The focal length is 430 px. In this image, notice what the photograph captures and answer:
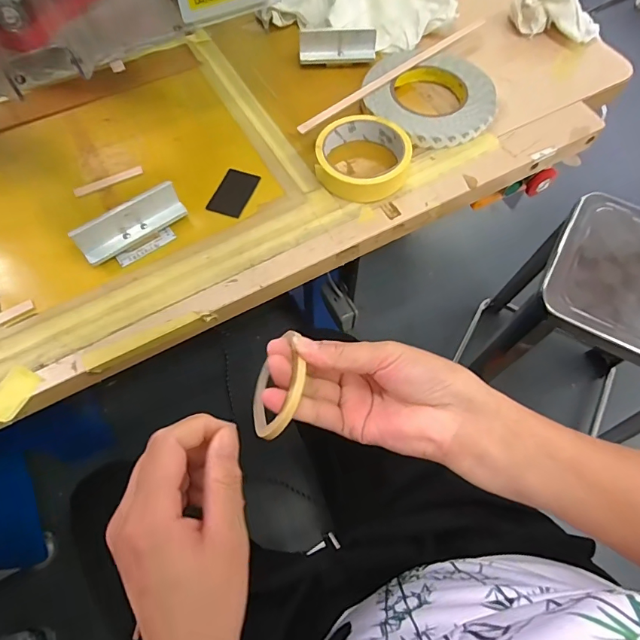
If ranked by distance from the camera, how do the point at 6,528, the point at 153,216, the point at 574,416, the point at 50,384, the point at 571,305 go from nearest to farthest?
1. the point at 50,384
2. the point at 153,216
3. the point at 571,305
4. the point at 6,528
5. the point at 574,416

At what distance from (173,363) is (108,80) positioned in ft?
2.60

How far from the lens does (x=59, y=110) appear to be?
48.0 centimetres

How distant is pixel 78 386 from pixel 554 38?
66.2cm

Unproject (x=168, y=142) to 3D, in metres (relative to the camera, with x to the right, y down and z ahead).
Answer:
(-0.157, -0.184, 0.449)

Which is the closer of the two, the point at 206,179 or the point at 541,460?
the point at 541,460

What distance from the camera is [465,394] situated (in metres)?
0.28

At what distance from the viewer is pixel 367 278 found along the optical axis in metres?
1.39

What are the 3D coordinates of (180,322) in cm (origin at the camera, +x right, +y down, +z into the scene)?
(-12.1, 0.2, 37.5)

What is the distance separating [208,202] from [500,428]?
1.051 ft

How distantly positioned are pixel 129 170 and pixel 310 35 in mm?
258

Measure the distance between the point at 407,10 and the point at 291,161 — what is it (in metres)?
0.26

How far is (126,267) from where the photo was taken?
1.271 ft

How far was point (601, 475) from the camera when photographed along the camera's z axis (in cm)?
29.5

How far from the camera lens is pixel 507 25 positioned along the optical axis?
556 millimetres

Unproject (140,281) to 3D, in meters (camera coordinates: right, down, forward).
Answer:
(-0.159, -0.034, 0.384)

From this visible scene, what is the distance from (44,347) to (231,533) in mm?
227

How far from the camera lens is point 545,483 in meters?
0.29

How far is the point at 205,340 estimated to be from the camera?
1179 mm

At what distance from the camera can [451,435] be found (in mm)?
281

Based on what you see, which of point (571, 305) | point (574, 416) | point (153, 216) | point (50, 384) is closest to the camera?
point (50, 384)

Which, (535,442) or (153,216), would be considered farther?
(153,216)

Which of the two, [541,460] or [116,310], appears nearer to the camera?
[541,460]
